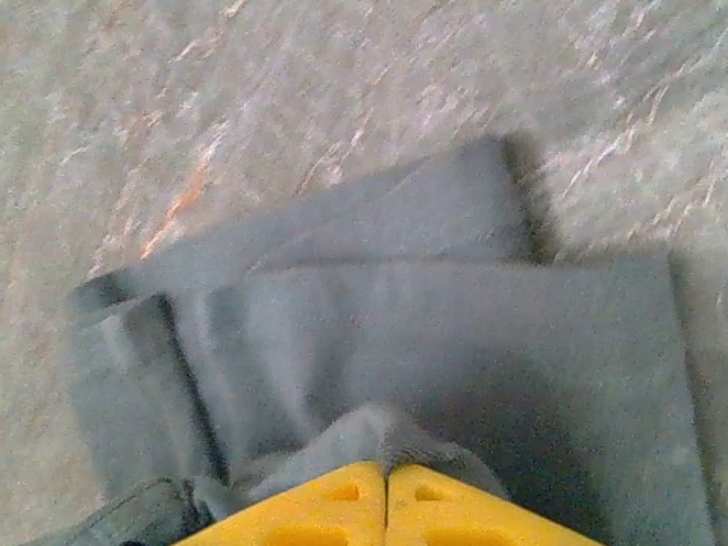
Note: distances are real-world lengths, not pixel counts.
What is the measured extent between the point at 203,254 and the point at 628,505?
0.158 meters

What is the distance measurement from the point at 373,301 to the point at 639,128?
0.251 feet

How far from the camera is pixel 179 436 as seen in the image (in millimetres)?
223

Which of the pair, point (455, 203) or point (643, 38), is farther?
point (455, 203)

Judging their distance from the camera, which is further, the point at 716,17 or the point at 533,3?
the point at 533,3

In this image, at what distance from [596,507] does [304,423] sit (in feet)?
0.275

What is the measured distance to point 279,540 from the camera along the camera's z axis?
7.2cm

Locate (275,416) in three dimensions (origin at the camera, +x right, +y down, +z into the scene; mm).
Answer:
(-27, 44, 184)

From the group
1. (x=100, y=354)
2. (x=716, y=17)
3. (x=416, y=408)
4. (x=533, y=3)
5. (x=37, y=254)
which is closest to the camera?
(x=716, y=17)

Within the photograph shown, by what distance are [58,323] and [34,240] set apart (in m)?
0.048

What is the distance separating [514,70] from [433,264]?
4.9 centimetres

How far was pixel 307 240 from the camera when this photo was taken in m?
0.180

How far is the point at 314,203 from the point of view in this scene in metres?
0.179

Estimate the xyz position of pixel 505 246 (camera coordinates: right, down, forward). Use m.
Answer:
(0.033, -0.006, 0.135)

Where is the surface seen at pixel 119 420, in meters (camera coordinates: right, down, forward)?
(-0.101, 0.061, 0.250)

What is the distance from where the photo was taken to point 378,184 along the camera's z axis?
0.531 feet

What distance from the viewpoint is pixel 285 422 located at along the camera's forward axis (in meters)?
0.182

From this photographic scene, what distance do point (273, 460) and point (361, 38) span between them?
0.127m

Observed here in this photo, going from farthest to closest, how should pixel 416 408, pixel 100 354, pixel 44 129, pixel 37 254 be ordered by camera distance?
pixel 37 254 > pixel 44 129 > pixel 100 354 > pixel 416 408

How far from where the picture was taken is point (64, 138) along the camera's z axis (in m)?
0.285

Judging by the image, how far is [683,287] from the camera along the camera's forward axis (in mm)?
115

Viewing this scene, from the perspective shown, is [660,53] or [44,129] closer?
[660,53]

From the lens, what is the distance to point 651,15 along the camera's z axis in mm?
113
